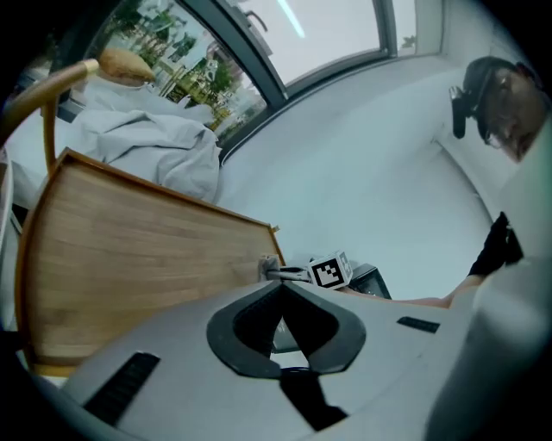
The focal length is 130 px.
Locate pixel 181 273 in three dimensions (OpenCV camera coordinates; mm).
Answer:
(-170, 97, 188)

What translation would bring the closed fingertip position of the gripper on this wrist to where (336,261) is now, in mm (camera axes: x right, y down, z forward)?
(105, 29, 122)

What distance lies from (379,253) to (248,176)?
125.4 cm

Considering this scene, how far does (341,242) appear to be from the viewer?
1146mm

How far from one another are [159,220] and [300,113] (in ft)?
2.08

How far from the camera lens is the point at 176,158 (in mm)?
361

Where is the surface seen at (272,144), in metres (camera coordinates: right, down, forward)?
(-0.022, -0.320, 0.513)

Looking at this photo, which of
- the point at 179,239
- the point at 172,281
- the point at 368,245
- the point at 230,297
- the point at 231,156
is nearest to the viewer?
the point at 230,297

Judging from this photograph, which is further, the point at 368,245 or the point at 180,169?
the point at 368,245

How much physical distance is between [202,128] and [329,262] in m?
0.60

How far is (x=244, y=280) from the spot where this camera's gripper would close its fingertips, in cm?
24.5

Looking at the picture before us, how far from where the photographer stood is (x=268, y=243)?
1.684 feet

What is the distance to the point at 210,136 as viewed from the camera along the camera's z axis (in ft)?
1.35

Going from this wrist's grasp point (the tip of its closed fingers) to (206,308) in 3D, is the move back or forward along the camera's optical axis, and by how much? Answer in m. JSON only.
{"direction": "back", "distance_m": 0.049}

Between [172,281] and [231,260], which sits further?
[231,260]

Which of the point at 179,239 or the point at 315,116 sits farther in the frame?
the point at 315,116

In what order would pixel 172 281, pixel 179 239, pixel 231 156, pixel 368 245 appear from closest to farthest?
1. pixel 172 281
2. pixel 179 239
3. pixel 231 156
4. pixel 368 245

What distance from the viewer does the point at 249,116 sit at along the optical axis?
60.2cm

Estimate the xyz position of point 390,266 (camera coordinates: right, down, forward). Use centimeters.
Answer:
(103.0, 44.3, 93.7)

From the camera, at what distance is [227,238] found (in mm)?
333

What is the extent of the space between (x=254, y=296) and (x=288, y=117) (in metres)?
0.67

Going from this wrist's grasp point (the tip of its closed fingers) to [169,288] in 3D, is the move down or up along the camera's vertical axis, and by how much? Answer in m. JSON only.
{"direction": "down", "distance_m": 0.058}

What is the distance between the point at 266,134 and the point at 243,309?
648 mm

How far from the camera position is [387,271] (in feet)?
3.09

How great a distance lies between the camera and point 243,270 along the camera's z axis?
0.33m

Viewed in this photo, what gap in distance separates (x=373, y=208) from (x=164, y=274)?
55.44 inches

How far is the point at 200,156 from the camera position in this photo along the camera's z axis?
38.3cm
